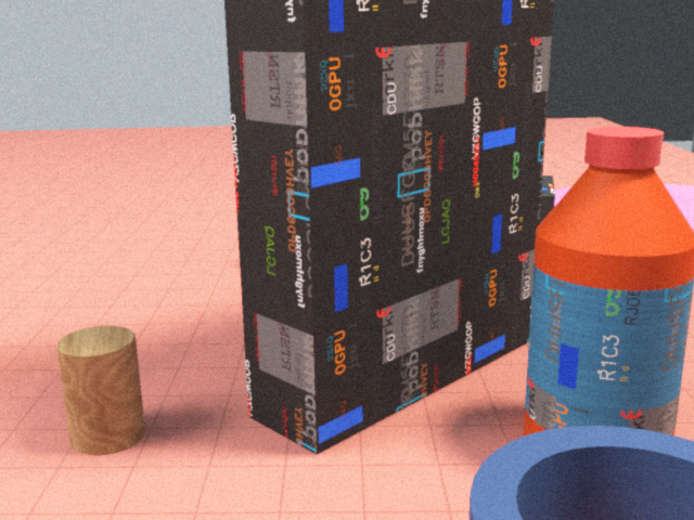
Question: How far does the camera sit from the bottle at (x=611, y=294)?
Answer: 316 millimeters

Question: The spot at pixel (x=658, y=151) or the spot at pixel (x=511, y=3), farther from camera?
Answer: the spot at pixel (x=511, y=3)

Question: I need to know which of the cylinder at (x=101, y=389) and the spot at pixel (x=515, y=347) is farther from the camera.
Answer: the spot at pixel (x=515, y=347)

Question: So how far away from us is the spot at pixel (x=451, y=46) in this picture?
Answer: 368 millimeters

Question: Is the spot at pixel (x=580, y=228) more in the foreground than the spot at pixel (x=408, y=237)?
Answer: yep

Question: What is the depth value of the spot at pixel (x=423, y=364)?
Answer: 404 millimeters

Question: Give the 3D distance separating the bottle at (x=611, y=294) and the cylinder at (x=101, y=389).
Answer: 226 millimeters

